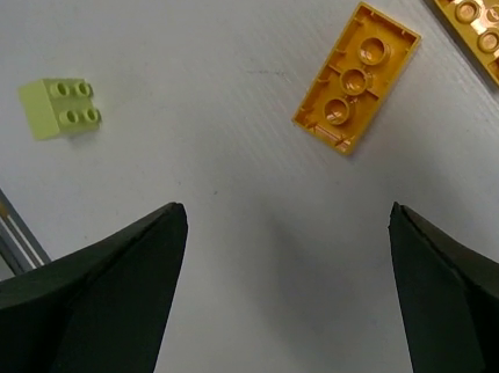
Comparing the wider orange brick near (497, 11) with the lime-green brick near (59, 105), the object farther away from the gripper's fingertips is the lime-green brick.
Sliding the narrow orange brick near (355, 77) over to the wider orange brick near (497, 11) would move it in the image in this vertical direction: up.
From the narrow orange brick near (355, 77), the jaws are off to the left as seen in the photo.
